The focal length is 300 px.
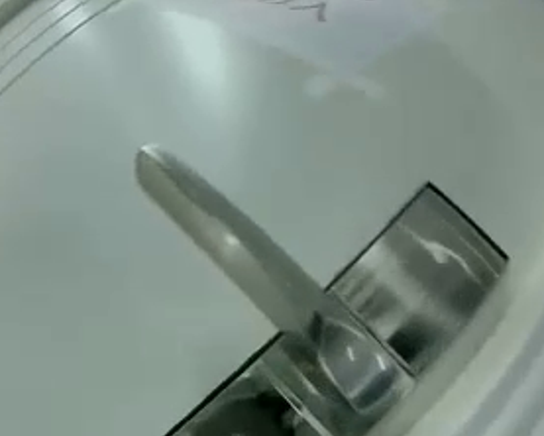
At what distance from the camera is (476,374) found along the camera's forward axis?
134 millimetres

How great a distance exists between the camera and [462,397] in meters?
0.125

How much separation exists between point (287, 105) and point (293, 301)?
0.179 meters

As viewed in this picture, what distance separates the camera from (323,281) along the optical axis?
17.0cm

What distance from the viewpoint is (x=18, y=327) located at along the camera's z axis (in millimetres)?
156

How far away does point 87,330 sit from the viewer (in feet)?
0.511

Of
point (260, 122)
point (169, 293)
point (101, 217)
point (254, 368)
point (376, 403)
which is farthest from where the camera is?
point (260, 122)

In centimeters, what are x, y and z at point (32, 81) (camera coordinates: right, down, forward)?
(-26.3, -18.4, 29.1)

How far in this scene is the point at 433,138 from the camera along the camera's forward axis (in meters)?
0.222

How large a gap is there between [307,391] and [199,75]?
0.257 m

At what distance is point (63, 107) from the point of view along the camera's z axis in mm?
257

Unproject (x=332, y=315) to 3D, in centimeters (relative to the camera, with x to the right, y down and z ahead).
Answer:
(2.1, 3.1, 9.5)

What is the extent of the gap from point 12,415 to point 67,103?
0.939ft

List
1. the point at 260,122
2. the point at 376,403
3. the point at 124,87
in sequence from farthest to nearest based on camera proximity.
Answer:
the point at 124,87 → the point at 260,122 → the point at 376,403

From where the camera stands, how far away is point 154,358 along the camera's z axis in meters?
0.148

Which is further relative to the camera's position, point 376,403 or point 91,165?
point 91,165

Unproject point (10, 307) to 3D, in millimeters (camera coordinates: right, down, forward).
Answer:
(-195, 53, 163)

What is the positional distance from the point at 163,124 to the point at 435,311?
22.6 cm

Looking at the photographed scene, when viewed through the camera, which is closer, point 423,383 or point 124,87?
point 423,383

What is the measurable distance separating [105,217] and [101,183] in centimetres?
3.1

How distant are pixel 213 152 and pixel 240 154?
2.0cm

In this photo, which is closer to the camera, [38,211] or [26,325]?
[26,325]

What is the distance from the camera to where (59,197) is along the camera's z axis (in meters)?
0.206
